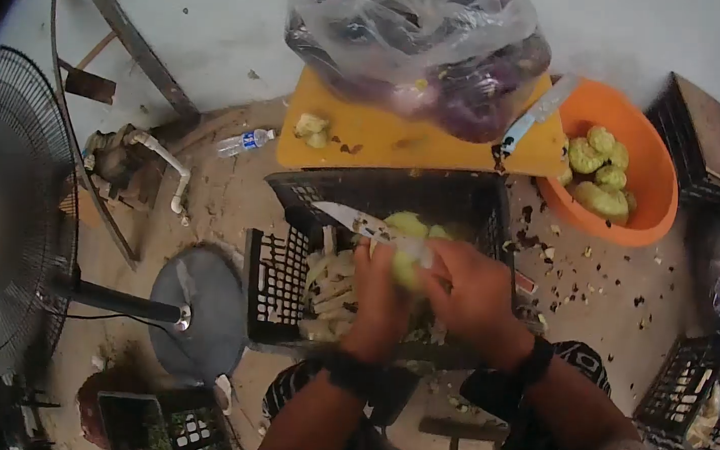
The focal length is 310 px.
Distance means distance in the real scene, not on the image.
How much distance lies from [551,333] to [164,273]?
44.95 inches

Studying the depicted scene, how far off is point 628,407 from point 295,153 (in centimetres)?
110.8

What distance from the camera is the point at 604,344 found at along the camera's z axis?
60.4cm

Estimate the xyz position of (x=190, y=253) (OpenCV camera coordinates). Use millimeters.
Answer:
(-549, 76, 885)

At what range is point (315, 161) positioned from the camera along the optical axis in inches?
23.60

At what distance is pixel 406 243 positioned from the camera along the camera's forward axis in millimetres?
288

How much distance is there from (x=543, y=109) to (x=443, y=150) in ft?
0.850

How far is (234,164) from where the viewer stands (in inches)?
38.54

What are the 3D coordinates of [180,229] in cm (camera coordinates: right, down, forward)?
(-62.9, 0.3, 95.0)

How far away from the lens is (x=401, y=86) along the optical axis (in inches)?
16.86

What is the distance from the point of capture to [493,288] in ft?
0.830

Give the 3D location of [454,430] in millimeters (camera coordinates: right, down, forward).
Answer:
(197, 469, 572)

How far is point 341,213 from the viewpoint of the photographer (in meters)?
0.268

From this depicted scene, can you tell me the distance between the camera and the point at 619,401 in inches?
21.15

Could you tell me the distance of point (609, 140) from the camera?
0.661 metres
